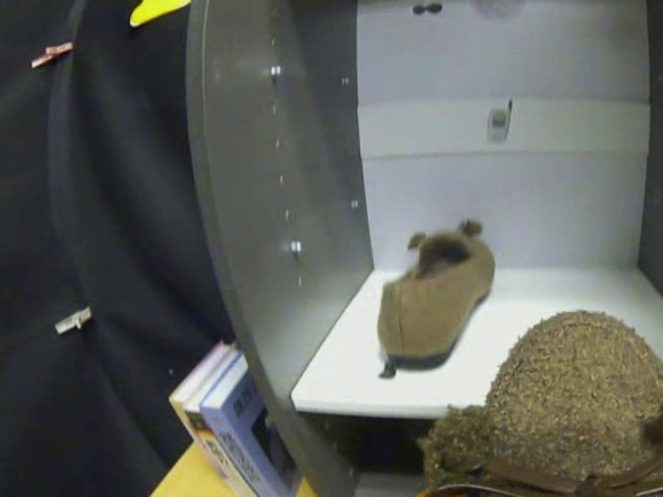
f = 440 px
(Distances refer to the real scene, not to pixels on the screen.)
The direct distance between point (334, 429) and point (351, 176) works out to 12.4 inches.
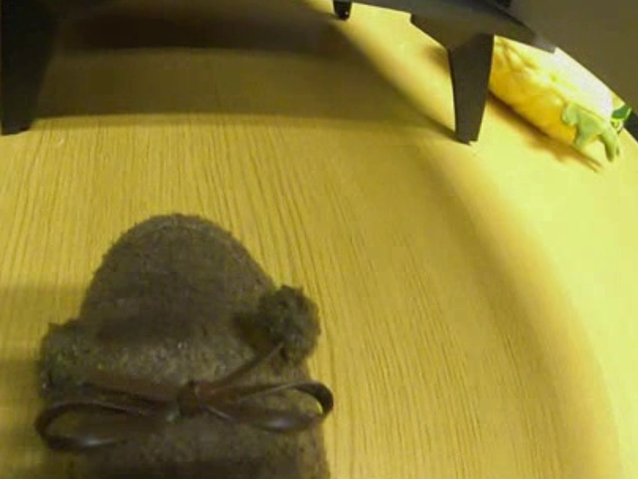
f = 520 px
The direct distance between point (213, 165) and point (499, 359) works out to 7.7 inches.
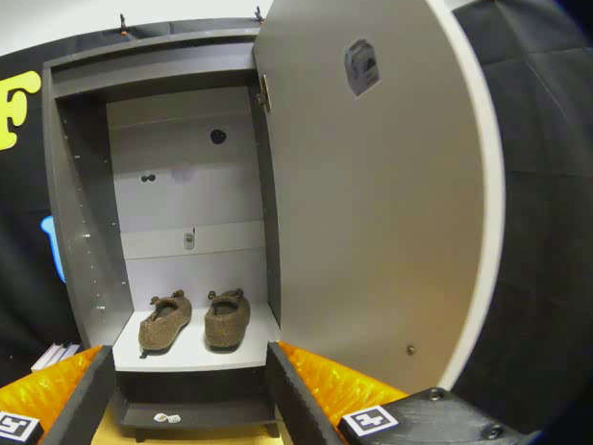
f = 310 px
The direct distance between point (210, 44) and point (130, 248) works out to 22.0 inches.
